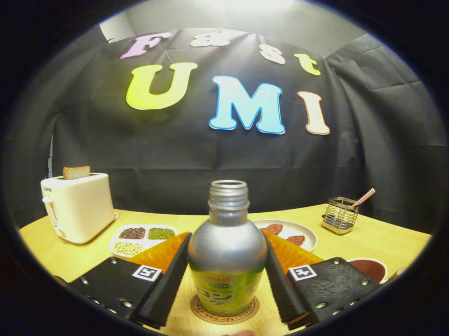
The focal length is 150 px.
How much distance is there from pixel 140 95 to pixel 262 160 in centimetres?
56.5

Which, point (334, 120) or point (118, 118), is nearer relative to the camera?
point (118, 118)

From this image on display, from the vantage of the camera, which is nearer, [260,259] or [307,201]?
[260,259]

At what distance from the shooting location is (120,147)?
1.547 feet

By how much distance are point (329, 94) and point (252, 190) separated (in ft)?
2.51

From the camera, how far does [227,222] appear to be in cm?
9.9

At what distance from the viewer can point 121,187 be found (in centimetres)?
48.0

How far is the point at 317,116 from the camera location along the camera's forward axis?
603 millimetres

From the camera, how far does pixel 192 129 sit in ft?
1.70

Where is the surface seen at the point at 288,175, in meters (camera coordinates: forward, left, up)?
(0.588, -0.260, -0.035)

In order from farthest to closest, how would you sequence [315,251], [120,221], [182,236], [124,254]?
[120,221] > [315,251] > [124,254] > [182,236]

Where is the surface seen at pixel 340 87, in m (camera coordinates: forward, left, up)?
(0.598, -0.701, 0.577)

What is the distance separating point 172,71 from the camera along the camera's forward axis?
0.49m

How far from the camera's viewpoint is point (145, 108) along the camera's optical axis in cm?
48.0

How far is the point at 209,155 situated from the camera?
1.744 feet

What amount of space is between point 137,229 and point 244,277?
1.112ft

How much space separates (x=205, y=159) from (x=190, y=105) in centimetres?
23.6
